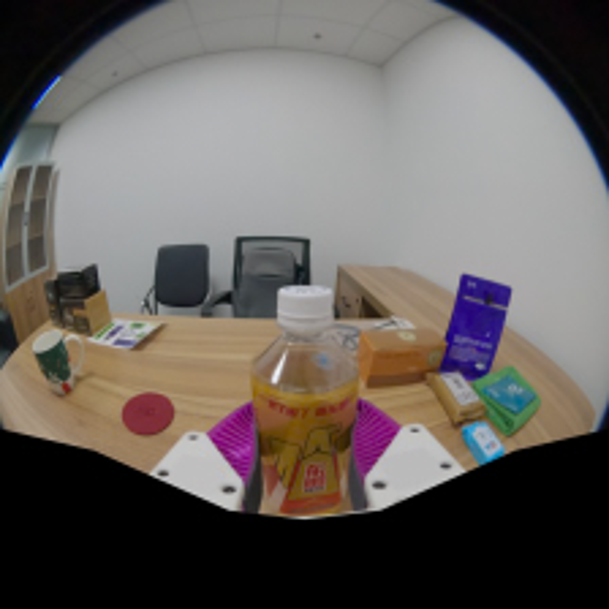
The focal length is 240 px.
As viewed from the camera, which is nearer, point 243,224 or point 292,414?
point 292,414

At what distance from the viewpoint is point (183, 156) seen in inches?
48.64

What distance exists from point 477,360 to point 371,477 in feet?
1.438

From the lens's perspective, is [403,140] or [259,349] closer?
[259,349]

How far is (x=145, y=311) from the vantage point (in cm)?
127.3

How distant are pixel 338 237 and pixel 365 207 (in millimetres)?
296

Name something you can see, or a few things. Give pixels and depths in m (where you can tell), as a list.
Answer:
- small blue packet (479, 439): 0.210 m
- purple box (477, 327): 0.365 m
- green box (509, 403)
- round dark red coaster (148, 414): 0.251 m
- small dark green cup (55, 360)
- book (126, 333): 0.448 m

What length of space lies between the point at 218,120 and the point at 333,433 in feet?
5.948

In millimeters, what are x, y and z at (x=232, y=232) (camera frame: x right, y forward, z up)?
(-489, 1481, 470)

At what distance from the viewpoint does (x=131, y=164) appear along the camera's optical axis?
1.157m

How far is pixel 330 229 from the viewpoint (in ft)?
5.113

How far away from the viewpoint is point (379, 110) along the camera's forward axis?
1.274 meters

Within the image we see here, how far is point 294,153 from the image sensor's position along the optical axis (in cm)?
135.2

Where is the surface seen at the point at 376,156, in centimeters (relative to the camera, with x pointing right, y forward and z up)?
(50.6, 141.3, 105.4)

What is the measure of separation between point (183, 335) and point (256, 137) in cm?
142.2

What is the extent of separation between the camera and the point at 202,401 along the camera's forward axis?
30.6 cm

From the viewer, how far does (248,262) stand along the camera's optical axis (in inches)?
44.40

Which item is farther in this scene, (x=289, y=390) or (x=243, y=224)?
(x=243, y=224)
